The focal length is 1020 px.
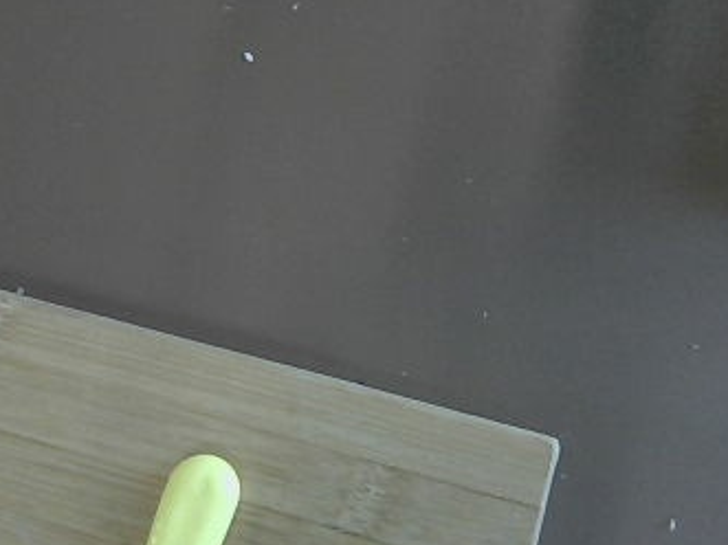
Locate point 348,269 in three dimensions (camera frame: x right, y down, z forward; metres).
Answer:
(-0.005, -0.001, 0.338)

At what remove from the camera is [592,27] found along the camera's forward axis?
1.079ft

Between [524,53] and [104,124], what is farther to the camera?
[104,124]

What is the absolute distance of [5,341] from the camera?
1.118ft

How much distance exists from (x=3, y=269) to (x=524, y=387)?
0.595ft

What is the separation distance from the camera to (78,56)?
0.364 metres

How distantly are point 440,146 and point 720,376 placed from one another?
117 millimetres

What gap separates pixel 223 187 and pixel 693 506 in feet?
0.605

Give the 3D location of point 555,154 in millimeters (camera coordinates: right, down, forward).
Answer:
(63, -39, 327)

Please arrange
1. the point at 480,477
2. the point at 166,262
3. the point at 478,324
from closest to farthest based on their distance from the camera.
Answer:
the point at 480,477
the point at 478,324
the point at 166,262

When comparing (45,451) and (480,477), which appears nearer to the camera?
(480,477)

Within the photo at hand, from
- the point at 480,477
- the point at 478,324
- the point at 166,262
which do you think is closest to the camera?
the point at 480,477

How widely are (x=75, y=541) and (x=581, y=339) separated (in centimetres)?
16.9

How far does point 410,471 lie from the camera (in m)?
0.311

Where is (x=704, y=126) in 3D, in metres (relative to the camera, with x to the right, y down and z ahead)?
(0.110, -0.047, 0.319)

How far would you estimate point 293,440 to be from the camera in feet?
1.045

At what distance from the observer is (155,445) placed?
32.7cm

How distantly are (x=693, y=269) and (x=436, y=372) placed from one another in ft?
0.291

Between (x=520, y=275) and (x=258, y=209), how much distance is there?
90 millimetres

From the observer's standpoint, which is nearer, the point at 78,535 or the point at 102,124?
the point at 78,535

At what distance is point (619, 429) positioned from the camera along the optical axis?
0.315 m

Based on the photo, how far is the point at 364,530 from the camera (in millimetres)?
311

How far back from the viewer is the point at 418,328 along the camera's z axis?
331 mm
